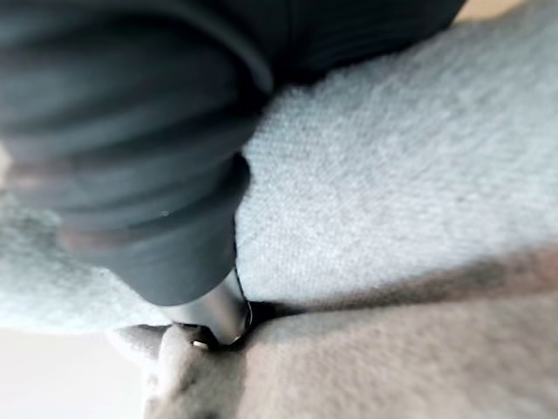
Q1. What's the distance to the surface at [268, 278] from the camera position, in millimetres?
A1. roughly 74 mm

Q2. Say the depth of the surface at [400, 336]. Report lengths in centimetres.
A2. roughly 6.7 cm

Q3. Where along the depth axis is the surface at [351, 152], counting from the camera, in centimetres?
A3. roughly 7.1 cm

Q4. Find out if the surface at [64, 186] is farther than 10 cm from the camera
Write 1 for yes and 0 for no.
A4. 0

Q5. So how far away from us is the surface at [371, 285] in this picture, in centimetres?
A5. roughly 7.6 cm

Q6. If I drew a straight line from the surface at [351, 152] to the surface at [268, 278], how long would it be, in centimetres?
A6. roughly 4.1 cm

